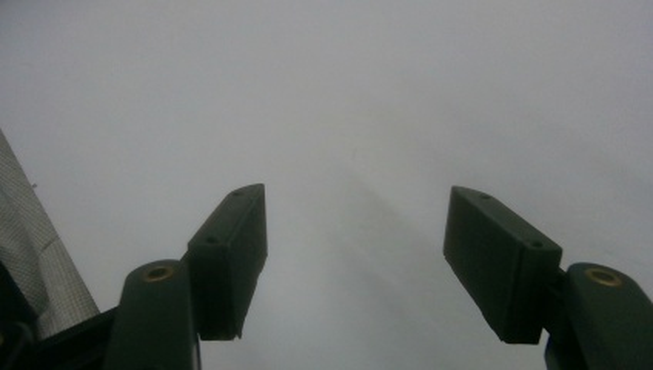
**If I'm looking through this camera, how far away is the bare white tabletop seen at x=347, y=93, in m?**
0.213 meters

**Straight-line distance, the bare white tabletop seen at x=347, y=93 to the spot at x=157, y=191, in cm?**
13.1 centimeters

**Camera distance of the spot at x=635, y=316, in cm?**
5.6 centimeters

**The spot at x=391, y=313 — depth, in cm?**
15.8 centimeters

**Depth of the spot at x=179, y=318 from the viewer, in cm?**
5.5 centimeters

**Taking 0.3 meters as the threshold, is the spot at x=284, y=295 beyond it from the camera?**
no

